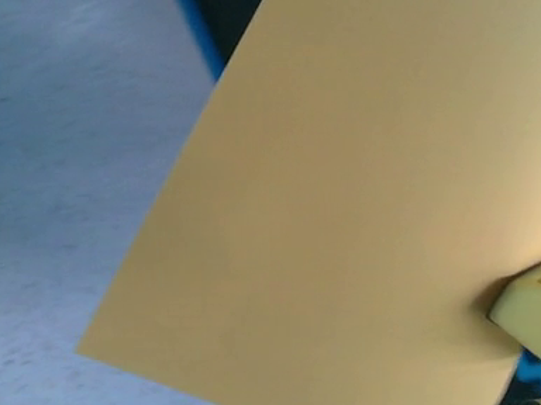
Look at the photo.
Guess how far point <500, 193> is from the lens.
about 15.4 centimetres
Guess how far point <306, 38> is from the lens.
about 12.5 centimetres
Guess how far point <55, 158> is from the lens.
about 44.7 centimetres
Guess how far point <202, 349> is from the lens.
about 18.2 centimetres
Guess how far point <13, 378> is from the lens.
about 33.2 centimetres
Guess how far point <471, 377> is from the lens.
about 20.6 centimetres
